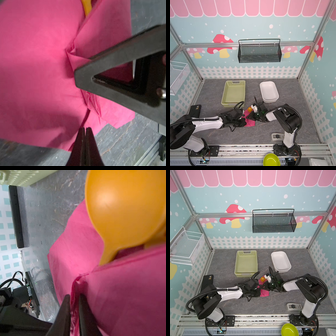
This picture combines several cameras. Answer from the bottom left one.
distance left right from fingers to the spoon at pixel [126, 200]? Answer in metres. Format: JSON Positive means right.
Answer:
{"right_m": 0.024}
